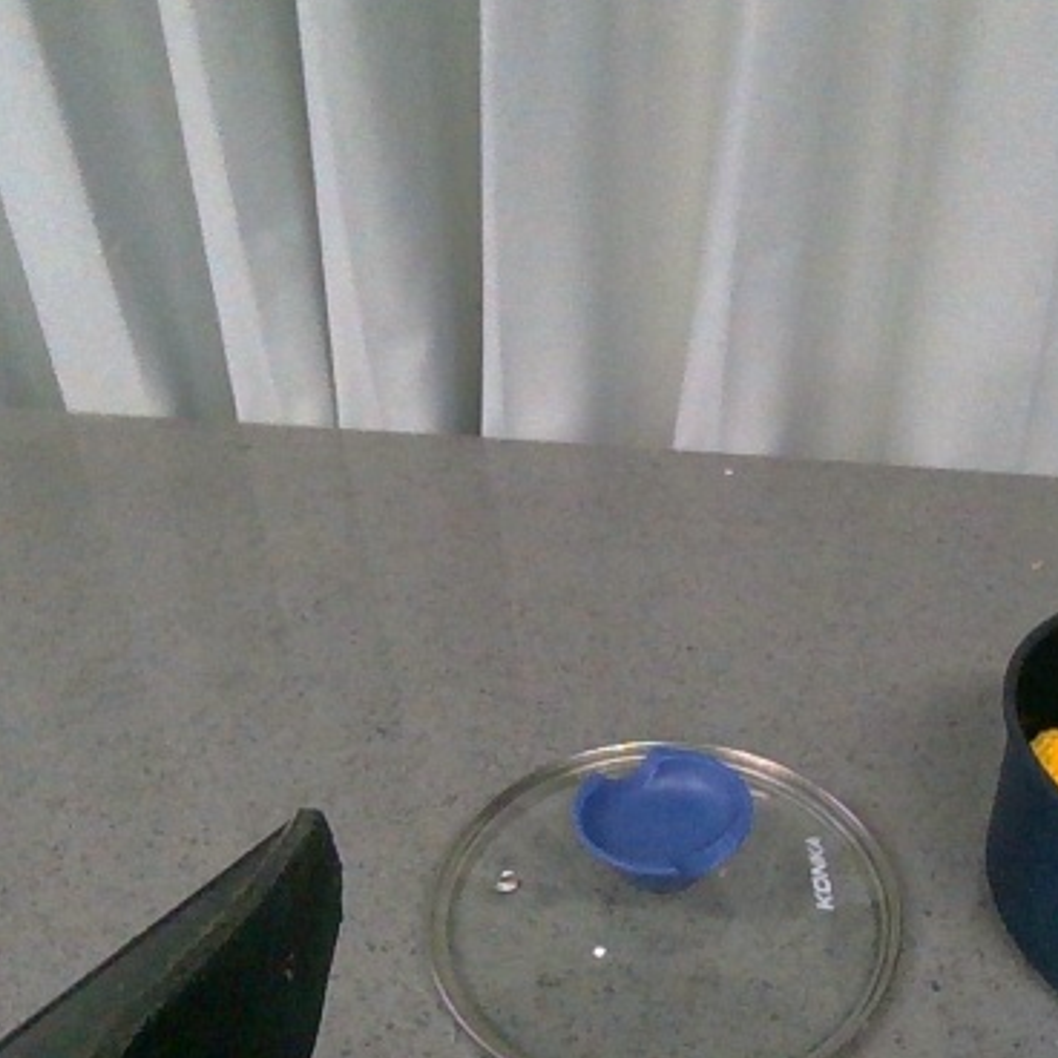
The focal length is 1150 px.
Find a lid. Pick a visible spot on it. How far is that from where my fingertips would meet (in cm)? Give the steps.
Where the fingertips would meet: pixel (783, 859), depth ≈ 10.2 cm
Lid: pixel (631, 987), depth ≈ 38.7 cm
Forward = object depth - fingertip depth = 38.7 - 10.2 = 28.5 cm
Right of the fingertips ≈ -2.6 cm
Down from the fingertips ≈ 10.3 cm
Total distance = sqrt(forward^2 + right^2 + down^2) = sqrt(28.5^2 + (-2.6)^2 + 10.3^2) = 30.4 cm
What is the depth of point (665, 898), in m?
0.422
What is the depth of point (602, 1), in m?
0.620
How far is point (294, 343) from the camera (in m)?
0.750
